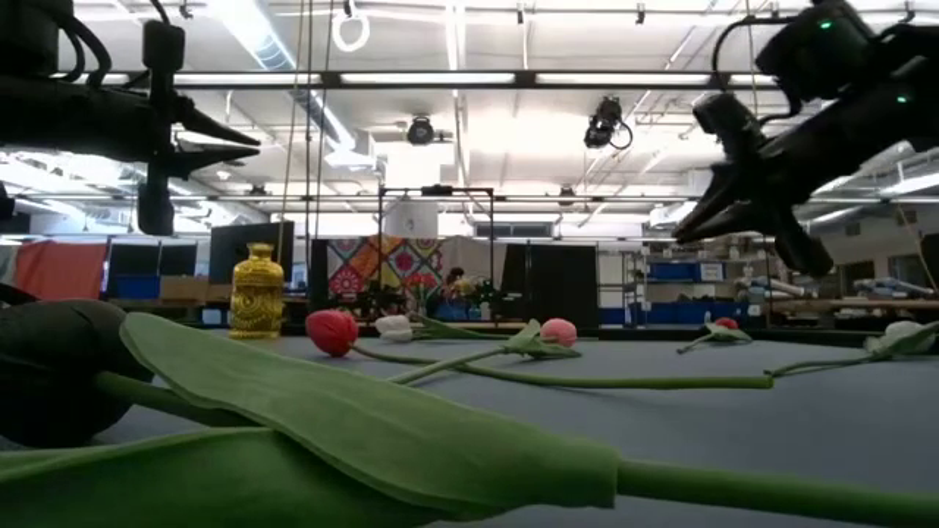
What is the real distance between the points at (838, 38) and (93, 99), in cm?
60.9
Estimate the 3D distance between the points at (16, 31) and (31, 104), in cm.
5.8
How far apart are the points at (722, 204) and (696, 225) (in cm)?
2.7
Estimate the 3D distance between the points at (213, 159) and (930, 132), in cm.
61.5
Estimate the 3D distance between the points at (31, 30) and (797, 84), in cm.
63.0
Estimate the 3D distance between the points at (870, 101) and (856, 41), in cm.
5.2
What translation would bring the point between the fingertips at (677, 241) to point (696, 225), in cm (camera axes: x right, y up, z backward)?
0.9, 1.4, 1.7
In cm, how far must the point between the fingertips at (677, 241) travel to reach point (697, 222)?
2.7
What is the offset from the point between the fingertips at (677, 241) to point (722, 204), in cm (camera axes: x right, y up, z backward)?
2.5, 3.0, 3.2
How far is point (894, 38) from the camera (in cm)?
37.7
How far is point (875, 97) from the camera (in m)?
0.380
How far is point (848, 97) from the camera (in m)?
0.393
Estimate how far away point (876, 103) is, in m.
0.379
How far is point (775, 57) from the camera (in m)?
0.420
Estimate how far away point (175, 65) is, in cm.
40.2
